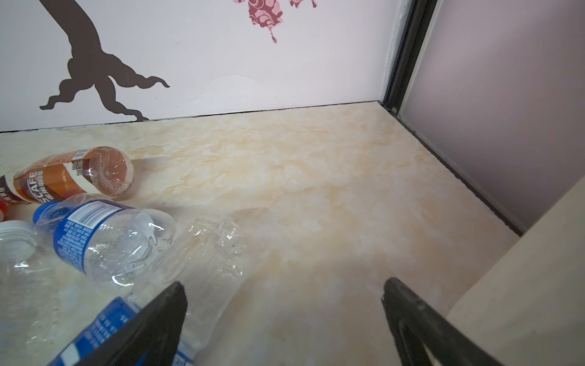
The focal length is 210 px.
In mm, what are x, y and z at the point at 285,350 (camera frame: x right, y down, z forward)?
(1, 120, 149)

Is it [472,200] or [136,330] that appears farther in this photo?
[472,200]

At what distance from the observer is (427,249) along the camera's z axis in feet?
0.656

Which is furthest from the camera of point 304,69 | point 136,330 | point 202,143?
point 304,69

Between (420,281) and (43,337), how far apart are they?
0.307m

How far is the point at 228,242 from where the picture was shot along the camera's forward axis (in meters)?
0.212

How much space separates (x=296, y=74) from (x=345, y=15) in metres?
0.134

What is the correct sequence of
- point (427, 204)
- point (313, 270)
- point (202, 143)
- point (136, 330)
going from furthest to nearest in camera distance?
point (202, 143)
point (427, 204)
point (313, 270)
point (136, 330)

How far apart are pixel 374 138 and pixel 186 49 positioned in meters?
0.381

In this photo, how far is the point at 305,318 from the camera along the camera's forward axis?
162 mm

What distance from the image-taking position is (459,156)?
34.3 centimetres

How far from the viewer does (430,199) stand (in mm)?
243

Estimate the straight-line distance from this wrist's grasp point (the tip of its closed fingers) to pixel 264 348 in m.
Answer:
0.090

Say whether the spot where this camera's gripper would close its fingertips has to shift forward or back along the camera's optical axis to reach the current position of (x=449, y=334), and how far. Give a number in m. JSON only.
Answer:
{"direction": "back", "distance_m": 0.033}

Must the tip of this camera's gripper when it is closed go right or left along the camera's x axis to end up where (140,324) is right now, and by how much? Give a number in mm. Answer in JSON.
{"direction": "left", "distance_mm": 47}

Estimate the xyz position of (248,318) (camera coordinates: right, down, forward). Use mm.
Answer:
(-28, 108, 164)

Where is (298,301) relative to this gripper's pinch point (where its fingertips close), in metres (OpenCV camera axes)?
(0.013, 0.049, 0.077)

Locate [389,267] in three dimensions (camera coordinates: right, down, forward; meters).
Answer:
(0.097, 0.081, 0.189)

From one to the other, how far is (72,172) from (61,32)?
320 millimetres

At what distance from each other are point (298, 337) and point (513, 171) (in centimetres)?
33.5

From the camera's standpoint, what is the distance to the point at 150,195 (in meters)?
0.264

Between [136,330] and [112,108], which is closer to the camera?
[136,330]

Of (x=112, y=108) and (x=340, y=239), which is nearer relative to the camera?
(x=340, y=239)

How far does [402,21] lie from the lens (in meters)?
0.399

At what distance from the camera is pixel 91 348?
101 millimetres

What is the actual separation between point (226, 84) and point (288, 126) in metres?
0.170

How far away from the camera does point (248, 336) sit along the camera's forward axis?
0.155 meters
